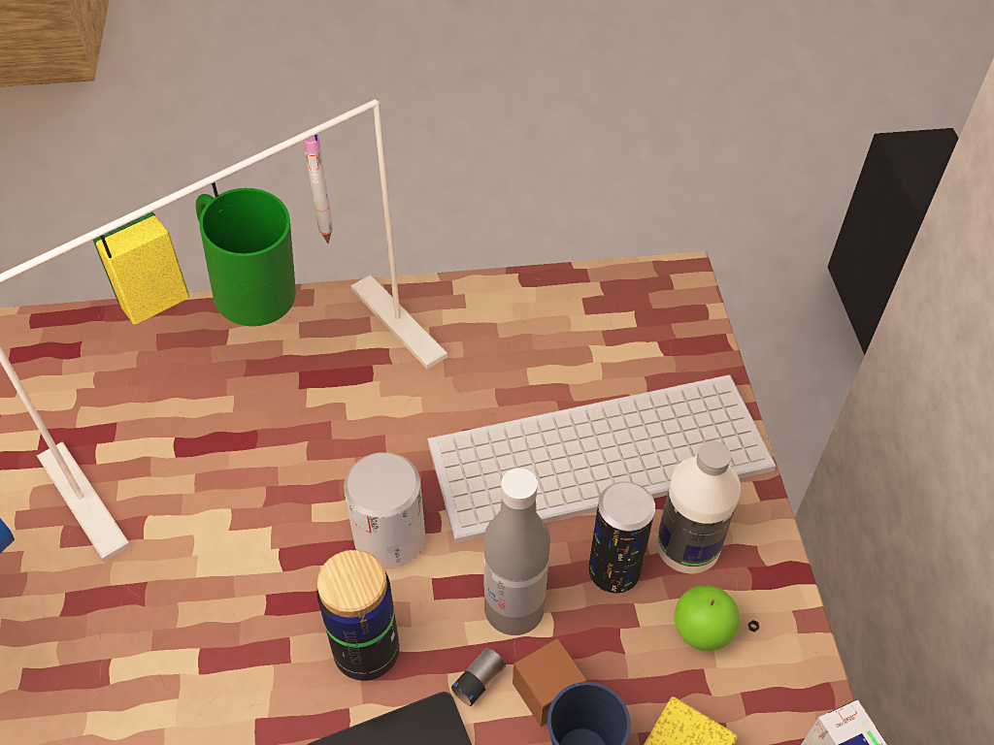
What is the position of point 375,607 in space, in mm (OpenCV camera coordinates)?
(-105, 203, 933)

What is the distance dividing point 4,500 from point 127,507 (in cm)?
13.4

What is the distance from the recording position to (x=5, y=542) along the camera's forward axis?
85.4 centimetres

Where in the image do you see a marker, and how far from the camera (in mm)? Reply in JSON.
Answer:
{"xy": [318, 186], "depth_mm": 1077}

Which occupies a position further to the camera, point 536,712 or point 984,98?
point 984,98

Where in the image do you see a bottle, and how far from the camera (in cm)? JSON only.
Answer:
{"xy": [698, 509], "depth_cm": 101.5}

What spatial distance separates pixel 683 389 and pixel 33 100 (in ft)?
7.97

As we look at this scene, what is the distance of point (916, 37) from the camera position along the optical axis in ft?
10.48

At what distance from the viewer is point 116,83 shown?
3036 millimetres

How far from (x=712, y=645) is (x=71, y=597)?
25.03 inches

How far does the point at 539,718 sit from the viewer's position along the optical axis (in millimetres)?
998

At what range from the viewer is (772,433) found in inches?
90.92

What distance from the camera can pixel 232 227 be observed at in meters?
1.04

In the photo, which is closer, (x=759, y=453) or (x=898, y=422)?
(x=759, y=453)

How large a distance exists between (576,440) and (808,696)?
13.86 inches

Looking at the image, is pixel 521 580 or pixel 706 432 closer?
pixel 521 580

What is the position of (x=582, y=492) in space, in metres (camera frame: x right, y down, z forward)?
(0.091, 0.127, 1.148)

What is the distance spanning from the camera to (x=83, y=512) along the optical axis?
113.4 cm

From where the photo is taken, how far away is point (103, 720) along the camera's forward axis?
1.01 meters
